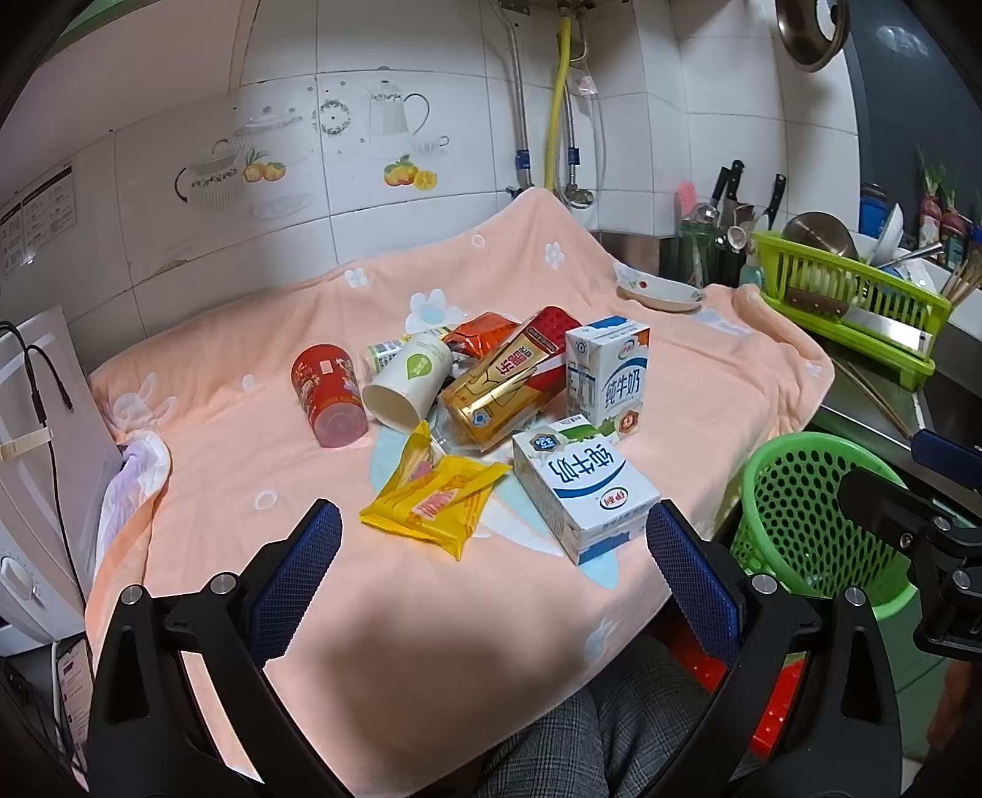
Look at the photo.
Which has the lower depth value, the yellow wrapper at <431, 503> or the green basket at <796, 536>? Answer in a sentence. The nearer one is the yellow wrapper.
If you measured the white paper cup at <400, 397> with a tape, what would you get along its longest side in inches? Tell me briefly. 4.0 in, roughly.
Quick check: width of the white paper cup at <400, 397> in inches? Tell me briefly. About 2.2 in.
